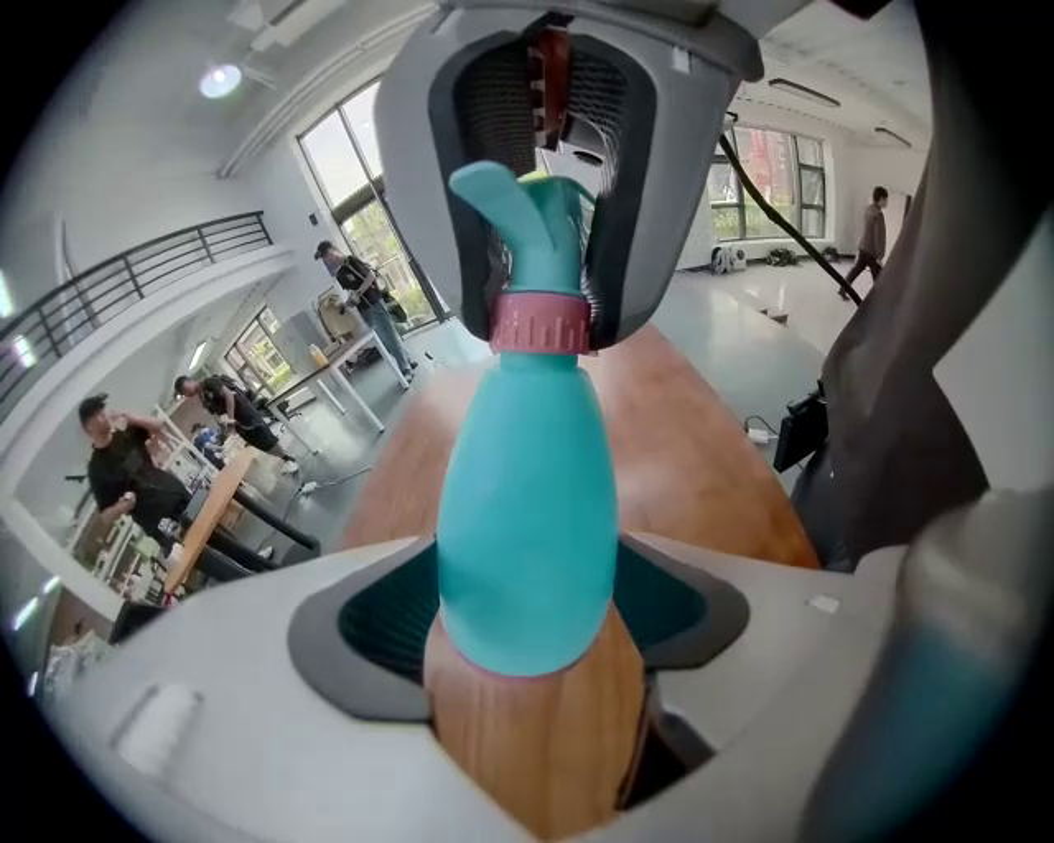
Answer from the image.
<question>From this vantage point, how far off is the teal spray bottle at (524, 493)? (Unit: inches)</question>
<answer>2.5 in</answer>
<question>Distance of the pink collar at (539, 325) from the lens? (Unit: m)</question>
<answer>0.062 m</answer>
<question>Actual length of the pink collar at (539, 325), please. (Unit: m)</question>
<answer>0.027 m</answer>
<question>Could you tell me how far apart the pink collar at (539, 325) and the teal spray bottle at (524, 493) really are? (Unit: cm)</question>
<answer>4.4 cm</answer>
